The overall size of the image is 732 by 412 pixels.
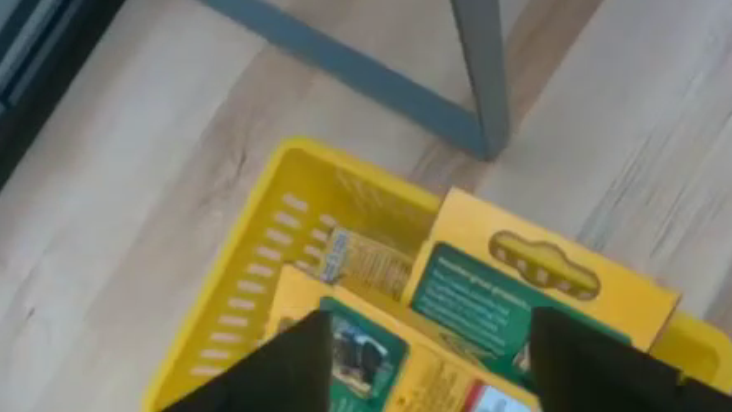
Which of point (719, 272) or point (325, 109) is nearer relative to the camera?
point (719, 272)

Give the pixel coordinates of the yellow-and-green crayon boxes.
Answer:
(520, 304)

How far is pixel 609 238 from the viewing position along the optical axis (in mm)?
199

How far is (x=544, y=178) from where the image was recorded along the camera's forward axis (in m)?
0.212

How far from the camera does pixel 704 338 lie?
128 mm

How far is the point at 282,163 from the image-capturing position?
18.7 centimetres

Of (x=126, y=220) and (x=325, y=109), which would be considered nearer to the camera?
(x=325, y=109)

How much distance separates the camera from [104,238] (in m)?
0.274

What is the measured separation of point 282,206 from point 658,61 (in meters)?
0.158

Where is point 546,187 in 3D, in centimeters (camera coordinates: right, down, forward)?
(7.2, -0.7, 21.1)

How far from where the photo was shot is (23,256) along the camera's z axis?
289 mm

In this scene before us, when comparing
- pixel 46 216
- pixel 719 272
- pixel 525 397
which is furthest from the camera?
pixel 46 216

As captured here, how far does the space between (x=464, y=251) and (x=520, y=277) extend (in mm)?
18

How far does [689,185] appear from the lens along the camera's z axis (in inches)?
7.67

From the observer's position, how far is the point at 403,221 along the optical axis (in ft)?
0.614

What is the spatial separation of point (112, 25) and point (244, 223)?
0.622 ft

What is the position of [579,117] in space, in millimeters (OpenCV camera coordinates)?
(86, -36, 214)

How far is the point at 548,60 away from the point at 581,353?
0.563ft
